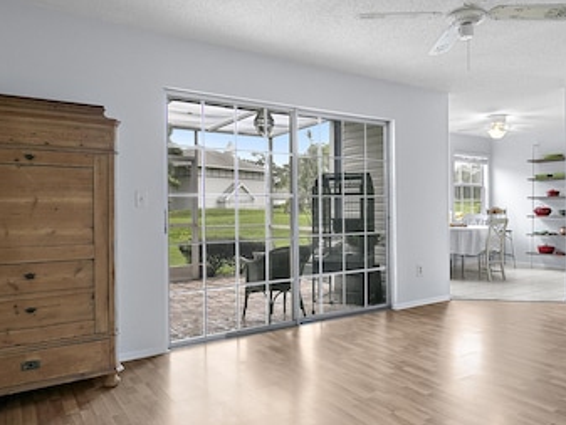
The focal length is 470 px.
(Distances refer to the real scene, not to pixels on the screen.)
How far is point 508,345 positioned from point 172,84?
11.3 ft

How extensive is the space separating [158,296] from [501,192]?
311 inches

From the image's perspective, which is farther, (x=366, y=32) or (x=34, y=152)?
(x=366, y=32)

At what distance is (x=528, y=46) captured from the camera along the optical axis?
3.89 meters

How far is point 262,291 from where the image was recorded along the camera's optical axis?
4408 millimetres

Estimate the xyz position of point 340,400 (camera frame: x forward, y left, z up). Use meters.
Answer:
(2.76, -0.34, -1.09)

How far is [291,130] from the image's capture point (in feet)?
14.8

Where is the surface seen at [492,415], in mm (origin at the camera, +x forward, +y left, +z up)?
(2478, -1132, -1086)

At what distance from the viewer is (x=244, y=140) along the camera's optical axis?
4260 millimetres

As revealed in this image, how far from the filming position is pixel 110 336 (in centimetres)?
308

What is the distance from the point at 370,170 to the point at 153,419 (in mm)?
3372

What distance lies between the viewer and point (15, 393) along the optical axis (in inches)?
120

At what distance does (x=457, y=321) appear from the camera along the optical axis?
4497 millimetres

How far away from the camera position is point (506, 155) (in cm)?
922

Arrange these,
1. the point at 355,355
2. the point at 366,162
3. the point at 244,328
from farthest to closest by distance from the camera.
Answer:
the point at 366,162, the point at 244,328, the point at 355,355

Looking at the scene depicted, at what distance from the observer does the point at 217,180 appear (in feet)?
13.5

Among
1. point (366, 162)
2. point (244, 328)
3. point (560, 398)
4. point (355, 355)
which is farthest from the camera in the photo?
point (366, 162)

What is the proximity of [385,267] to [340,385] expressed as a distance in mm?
2362

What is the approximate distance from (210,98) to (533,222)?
732 centimetres

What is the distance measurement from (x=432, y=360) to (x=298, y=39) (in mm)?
2723

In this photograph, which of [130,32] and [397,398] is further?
[130,32]

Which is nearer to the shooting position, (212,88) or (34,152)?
(34,152)

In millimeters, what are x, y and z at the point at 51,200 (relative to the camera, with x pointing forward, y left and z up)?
(2892, 1364, 76)
